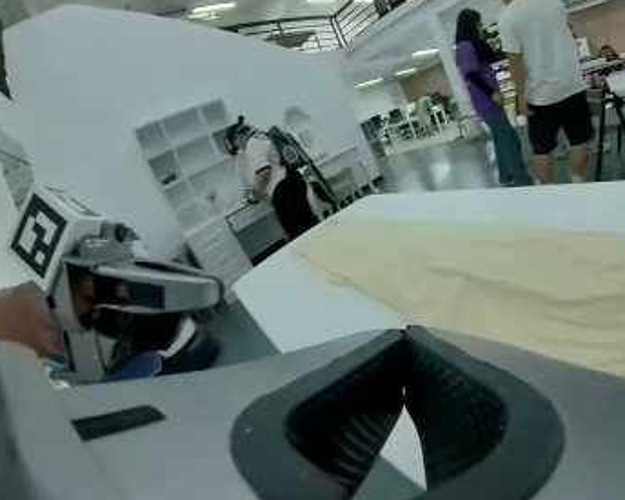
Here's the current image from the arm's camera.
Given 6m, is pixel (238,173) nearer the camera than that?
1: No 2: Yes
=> 2: Yes
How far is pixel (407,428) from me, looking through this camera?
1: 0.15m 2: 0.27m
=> 2: 0.27m
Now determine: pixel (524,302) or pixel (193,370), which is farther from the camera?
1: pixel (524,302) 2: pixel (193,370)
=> 2: pixel (193,370)
